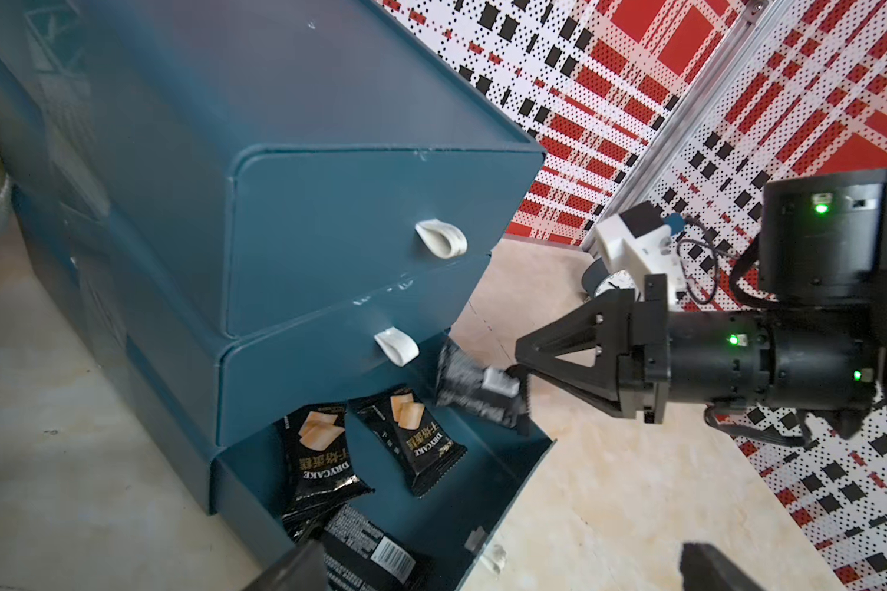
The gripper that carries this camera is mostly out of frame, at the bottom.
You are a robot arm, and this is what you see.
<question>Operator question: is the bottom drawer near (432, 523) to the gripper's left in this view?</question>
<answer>yes</answer>
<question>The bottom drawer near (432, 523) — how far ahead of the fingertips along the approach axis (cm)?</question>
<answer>Something like 14.5 cm.</answer>
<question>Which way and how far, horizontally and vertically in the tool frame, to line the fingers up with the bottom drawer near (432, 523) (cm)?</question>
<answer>Shift 5.0 cm to the left and 15.9 cm down.</answer>
